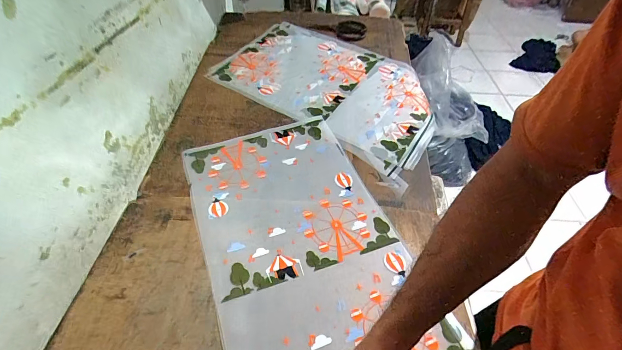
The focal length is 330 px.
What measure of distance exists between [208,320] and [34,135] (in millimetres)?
343

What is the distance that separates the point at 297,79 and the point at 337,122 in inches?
7.91

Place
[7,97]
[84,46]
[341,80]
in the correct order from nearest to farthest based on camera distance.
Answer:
[7,97] < [84,46] < [341,80]

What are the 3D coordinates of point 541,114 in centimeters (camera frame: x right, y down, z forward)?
(21.4, -5.7, 30.8)

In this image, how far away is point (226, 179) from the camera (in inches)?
27.54

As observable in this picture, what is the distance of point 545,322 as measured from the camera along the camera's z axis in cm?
29.8

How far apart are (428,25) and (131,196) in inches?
101.71

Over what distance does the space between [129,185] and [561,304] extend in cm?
68.0

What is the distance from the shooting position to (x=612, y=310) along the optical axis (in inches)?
9.54

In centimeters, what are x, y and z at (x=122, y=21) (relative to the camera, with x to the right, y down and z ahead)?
(-33.6, -27.4, 59.1)

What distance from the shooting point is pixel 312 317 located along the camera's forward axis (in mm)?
504

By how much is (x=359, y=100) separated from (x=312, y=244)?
0.434 m

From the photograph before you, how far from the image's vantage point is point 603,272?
254 millimetres

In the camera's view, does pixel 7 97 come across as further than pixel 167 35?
No

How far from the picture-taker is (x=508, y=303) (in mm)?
479

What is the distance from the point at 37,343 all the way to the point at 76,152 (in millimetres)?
268

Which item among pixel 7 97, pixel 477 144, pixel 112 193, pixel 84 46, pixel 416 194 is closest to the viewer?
pixel 7 97

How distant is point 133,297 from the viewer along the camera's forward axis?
510 mm

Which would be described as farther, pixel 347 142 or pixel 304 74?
pixel 304 74

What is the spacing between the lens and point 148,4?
0.678 m

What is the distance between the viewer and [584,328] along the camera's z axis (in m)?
0.259

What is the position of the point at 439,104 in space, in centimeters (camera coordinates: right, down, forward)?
(67.5, -37.1, 173.7)
